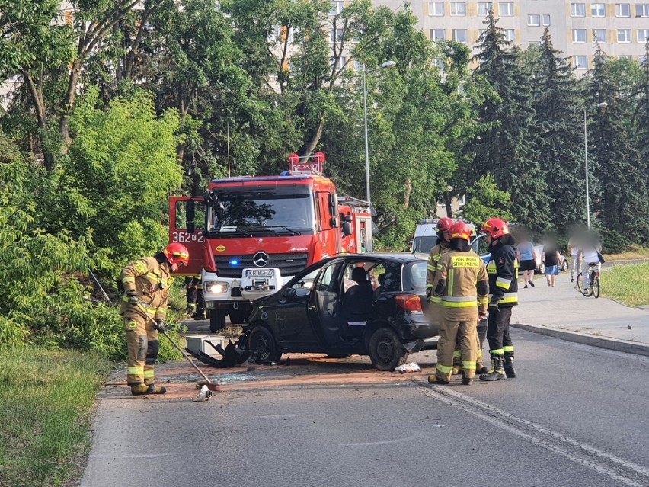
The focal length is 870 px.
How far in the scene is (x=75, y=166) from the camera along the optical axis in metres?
17.4

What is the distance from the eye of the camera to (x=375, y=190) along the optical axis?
1925 inches

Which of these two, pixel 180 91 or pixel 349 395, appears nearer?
pixel 349 395

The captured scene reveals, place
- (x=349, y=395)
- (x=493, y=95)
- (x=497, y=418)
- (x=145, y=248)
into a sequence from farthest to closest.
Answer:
(x=493, y=95) → (x=145, y=248) → (x=349, y=395) → (x=497, y=418)

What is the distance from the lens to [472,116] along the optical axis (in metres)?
55.0

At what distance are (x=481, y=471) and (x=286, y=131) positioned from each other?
131 feet

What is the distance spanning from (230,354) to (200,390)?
8.24ft

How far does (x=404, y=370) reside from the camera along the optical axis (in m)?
11.4

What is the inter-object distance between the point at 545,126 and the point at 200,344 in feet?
178

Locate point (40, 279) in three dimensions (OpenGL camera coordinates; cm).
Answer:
(-463, -58, -1420)

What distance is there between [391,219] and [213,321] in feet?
113

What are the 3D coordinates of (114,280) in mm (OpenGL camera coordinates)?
(-4228, -752, -17531)

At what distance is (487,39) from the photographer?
196 ft

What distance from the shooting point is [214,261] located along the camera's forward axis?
16.7m

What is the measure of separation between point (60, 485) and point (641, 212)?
2437 inches

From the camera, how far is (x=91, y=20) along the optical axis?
94.8ft

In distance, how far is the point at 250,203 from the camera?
1686 cm

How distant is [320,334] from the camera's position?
1181 cm

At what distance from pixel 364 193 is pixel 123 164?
3203 centimetres

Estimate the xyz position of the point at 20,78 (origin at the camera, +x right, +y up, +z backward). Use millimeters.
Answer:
(-11781, 6370, -33688)

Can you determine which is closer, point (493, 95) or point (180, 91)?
point (180, 91)

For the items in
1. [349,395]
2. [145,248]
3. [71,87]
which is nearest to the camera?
[349,395]

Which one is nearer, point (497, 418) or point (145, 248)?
point (497, 418)
